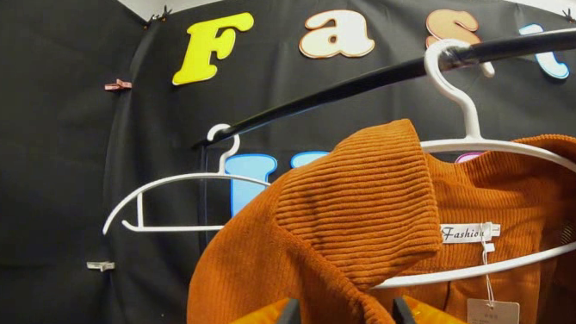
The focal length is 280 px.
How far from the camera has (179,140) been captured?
0.852 meters

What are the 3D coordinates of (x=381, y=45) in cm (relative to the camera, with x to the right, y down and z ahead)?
(28.2, -43.3, 77.5)

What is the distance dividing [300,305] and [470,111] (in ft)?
0.576

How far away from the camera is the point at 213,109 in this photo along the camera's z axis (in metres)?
0.845

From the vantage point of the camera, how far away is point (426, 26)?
74.9cm

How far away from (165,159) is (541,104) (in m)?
1.252

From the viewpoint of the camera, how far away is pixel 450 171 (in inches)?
7.45

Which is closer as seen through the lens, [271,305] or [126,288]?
[271,305]

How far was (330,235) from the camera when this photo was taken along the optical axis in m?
0.128

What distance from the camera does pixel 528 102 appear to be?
1.976 ft

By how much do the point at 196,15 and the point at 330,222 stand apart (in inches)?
46.09

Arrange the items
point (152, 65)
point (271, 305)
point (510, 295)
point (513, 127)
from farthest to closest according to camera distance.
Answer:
1. point (152, 65)
2. point (513, 127)
3. point (510, 295)
4. point (271, 305)

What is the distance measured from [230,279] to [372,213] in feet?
0.300

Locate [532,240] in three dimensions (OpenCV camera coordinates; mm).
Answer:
(199, 75, 151)

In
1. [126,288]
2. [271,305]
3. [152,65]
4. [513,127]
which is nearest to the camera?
[271,305]

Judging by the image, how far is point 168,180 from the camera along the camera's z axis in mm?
403

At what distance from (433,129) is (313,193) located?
2.255 ft

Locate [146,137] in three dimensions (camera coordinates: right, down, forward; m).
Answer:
(-0.505, -0.100, 0.880)

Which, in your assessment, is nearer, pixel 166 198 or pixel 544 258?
pixel 544 258

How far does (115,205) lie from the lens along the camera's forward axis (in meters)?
0.829

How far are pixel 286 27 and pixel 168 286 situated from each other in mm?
1069

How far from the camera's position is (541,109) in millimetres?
581

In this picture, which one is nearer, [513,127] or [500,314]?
[500,314]
